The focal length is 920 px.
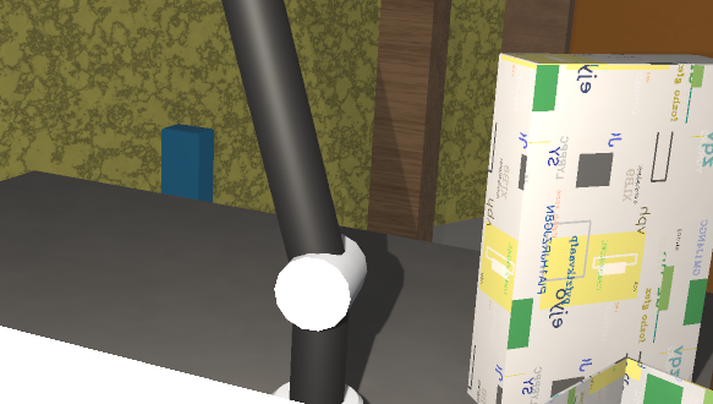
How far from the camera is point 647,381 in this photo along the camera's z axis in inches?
27.66

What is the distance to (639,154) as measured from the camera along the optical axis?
0.690m

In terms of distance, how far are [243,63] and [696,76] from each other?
0.344 meters

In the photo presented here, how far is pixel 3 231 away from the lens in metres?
1.076

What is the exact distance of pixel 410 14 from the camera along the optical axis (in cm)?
228.7

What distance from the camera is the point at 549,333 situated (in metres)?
0.707

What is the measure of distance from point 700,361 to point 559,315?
21.7cm

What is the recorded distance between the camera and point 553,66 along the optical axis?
2.098 feet

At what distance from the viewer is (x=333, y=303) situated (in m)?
0.616

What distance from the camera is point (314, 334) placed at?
2.082 feet

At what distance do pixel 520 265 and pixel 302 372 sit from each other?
0.177 metres

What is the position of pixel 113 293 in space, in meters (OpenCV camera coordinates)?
(-0.241, 0.090, 0.921)

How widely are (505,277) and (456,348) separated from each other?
0.170 metres

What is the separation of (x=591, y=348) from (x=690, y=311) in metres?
0.098

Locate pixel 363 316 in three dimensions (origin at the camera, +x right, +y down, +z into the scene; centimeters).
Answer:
(0.7, 11.1, 89.9)

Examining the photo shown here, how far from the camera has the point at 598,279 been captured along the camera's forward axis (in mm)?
710

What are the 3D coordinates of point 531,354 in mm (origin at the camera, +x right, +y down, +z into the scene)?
(134, 116, 706)
